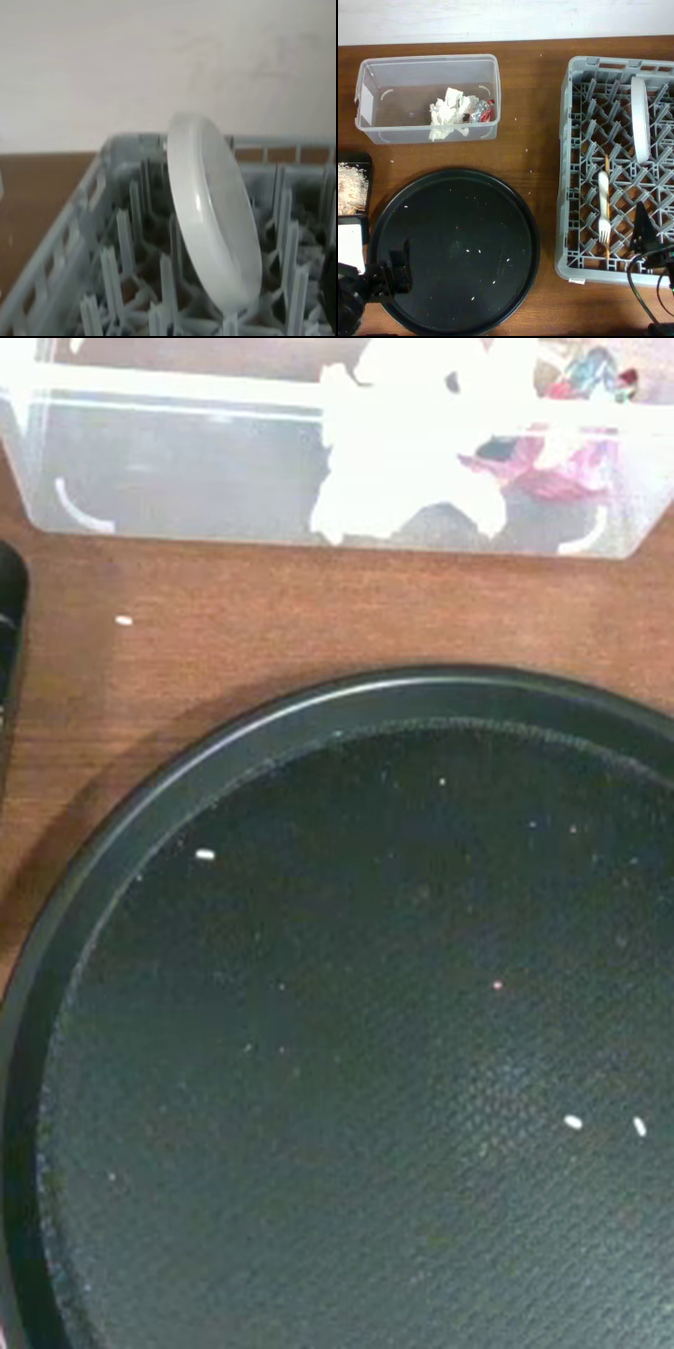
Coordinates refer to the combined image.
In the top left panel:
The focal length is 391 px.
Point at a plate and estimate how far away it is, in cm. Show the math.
Location: (211, 209)
Edge pixels: (187, 113), (241, 310)
Span in pixels = √((241 − 187)² + (310 − 113)²) = 204 px
Real span ≈ 16.1 cm
Depth = focal length × real span ÷ span in pixels = 391 × 16.1 ÷ 204 = 30.9 cm
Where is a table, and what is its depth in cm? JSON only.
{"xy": [35, 202], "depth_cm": 57.9}
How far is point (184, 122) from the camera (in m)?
0.333
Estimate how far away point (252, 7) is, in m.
0.589
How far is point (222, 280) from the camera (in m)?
0.281
